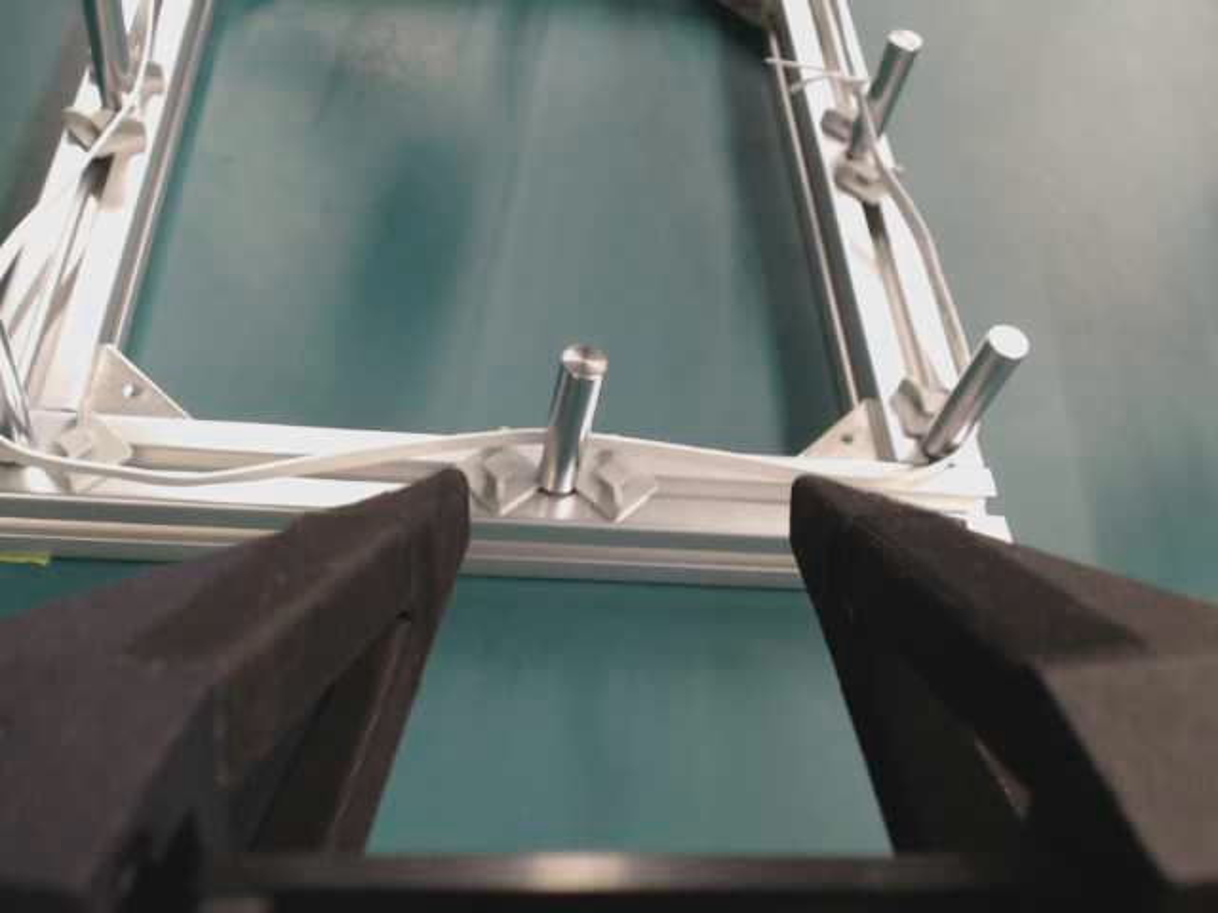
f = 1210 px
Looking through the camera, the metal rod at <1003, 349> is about 13.4 in away.
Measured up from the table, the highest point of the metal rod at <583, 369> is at 3.3 in.
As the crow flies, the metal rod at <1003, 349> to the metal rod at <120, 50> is 11.8 in.
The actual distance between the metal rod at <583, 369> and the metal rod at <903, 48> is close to 8.2 in.
